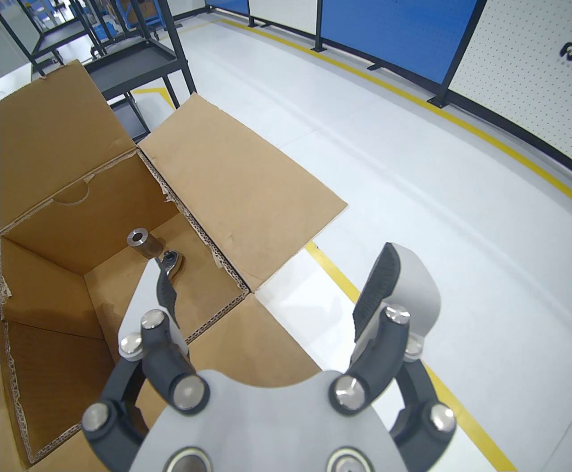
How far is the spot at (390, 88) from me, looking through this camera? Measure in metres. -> 1.762 m.
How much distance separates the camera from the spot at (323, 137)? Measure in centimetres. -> 146.4 cm.
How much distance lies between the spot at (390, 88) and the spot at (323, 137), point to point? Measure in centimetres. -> 93.8 cm.
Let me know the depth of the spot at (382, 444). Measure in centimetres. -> 5.0 cm.
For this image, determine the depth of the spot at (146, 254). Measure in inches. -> 14.7 in.
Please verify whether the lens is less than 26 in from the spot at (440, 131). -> No.
